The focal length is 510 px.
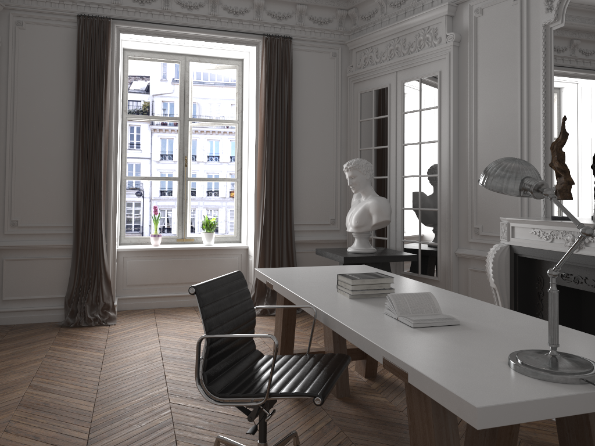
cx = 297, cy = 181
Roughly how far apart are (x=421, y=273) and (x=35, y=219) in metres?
3.92

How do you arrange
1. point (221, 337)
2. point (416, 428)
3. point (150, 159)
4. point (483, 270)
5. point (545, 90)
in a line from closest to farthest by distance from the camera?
1. point (416, 428)
2. point (221, 337)
3. point (545, 90)
4. point (483, 270)
5. point (150, 159)

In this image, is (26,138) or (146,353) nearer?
(146,353)

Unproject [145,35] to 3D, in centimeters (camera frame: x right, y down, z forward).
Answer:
(-164, -157, 553)

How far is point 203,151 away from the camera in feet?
30.2

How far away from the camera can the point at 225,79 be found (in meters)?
9.32

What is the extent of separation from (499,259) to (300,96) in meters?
3.08

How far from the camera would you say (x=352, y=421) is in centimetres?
296

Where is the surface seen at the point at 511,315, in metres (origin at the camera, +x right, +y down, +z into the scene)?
(1.00, 0.62, 2.40)

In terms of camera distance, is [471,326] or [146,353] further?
[146,353]

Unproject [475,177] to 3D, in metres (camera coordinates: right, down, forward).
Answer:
(1.62, -0.03, 4.68)

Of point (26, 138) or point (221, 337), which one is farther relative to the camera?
point (26, 138)

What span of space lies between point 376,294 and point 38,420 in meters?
2.06

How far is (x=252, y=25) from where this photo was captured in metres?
5.88

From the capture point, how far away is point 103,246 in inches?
208

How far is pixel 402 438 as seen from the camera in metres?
2.76

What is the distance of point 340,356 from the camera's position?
93.0 inches

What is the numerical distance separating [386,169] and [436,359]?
395 centimetres

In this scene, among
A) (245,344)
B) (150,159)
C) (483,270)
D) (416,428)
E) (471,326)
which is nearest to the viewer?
(416,428)

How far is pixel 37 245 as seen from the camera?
5.12 metres

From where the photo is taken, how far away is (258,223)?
575 centimetres

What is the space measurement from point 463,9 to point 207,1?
2.74m

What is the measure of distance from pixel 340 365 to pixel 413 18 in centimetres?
397
